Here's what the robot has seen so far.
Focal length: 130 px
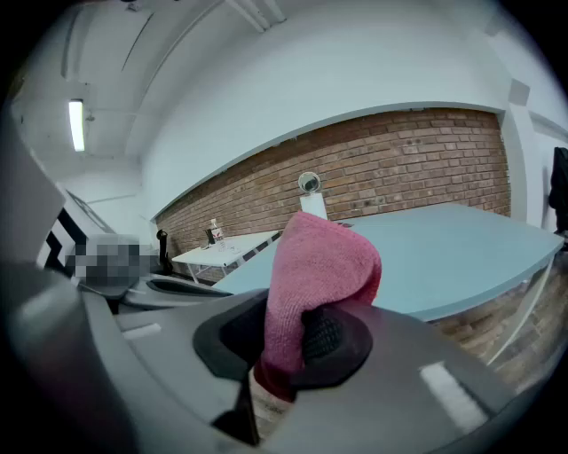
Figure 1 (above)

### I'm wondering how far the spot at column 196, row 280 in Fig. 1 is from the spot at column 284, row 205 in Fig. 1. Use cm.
Roughly 107.8 cm.

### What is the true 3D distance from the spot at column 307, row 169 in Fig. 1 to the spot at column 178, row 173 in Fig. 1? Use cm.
My estimate is 169.4 cm.

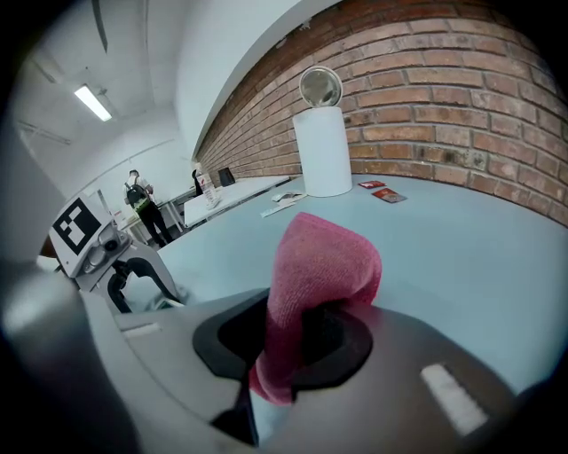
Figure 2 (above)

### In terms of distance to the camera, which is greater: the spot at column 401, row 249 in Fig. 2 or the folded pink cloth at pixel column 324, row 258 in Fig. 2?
Farther: the spot at column 401, row 249 in Fig. 2

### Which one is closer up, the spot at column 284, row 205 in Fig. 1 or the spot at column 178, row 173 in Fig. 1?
The spot at column 284, row 205 in Fig. 1 is closer to the camera.

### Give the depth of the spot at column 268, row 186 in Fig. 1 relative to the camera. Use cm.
The camera is 110.3 cm from the spot at column 268, row 186 in Fig. 1.

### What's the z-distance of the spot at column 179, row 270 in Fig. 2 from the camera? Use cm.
Roughly 21.9 cm.

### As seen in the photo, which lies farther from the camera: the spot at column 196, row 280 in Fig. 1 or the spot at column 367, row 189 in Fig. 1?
The spot at column 196, row 280 in Fig. 1 lies farther out.

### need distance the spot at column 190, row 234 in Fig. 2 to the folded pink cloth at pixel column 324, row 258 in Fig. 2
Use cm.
~41.9 cm

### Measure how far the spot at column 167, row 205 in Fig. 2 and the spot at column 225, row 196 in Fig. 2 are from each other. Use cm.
approx 284.4 cm

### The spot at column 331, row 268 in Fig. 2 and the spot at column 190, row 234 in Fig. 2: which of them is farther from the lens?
The spot at column 190, row 234 in Fig. 2 is the farther one.

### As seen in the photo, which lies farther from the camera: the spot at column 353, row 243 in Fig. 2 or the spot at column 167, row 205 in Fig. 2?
The spot at column 167, row 205 in Fig. 2 is further away.

